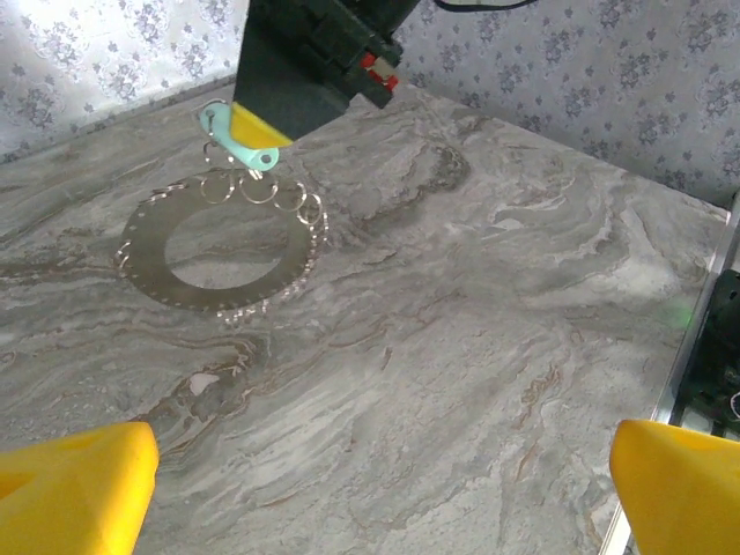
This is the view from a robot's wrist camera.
I'd like to know which is nearer the camera: the spot at (350, 222) or the spot at (146, 73). Reply in plain English.
The spot at (350, 222) is closer to the camera.
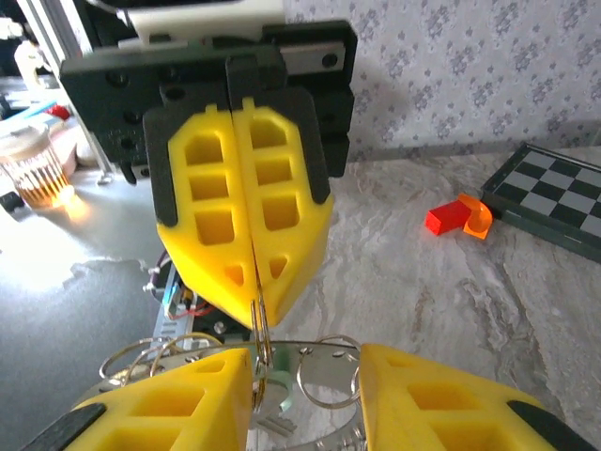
I'd like to know which is nearer the camera: the spot at (539, 214) or the spot at (199, 54). Reply in plain English.
The spot at (199, 54) is closer to the camera.
